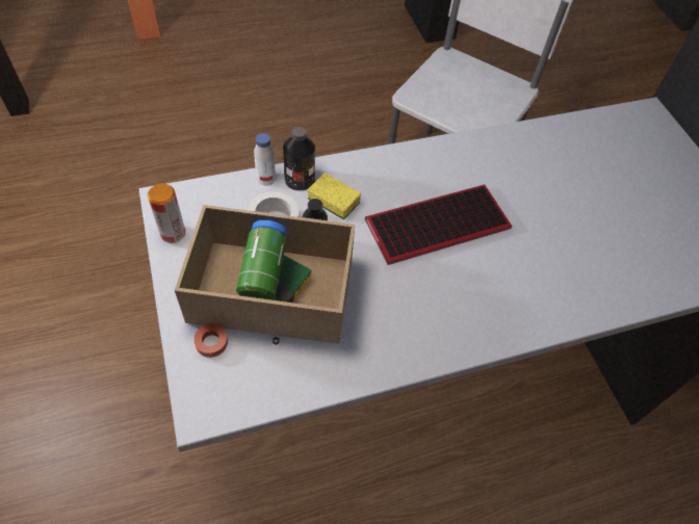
Measured from the camera, the jar near (x=262, y=261) is 3.7 feet away.
Point (x=44, y=160) is farther from the camera than the keyboard near (x=437, y=224) by 4.2 feet.
Seen from the camera, of point (x=262, y=324) and the sponge near (x=335, y=195) the further one is the sponge near (x=335, y=195).
Taking depth into account, the keyboard near (x=437, y=224) and the sponge near (x=335, y=195) are 0.8 feet apart.
Comparing point (x=353, y=145) and the bottle near (x=299, y=160), the more distant object is point (x=353, y=145).
The estimated distance from the bottle near (x=299, y=160) to the jar near (x=262, y=261) is 1.0 feet.
